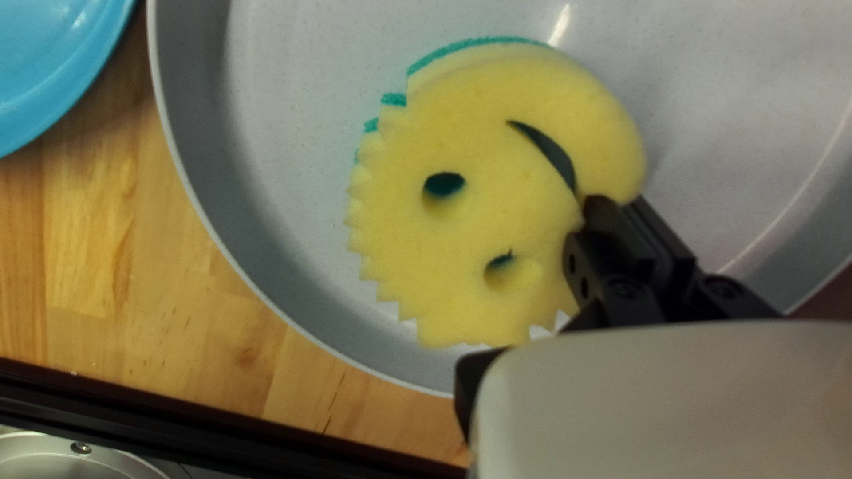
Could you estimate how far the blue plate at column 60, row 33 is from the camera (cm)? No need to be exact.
16 cm
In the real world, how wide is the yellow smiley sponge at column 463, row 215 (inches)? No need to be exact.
3 in
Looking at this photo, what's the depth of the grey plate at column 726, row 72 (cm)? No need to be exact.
16 cm
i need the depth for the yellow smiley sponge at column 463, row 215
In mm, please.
147 mm
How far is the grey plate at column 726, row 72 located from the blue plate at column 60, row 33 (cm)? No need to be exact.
23 cm
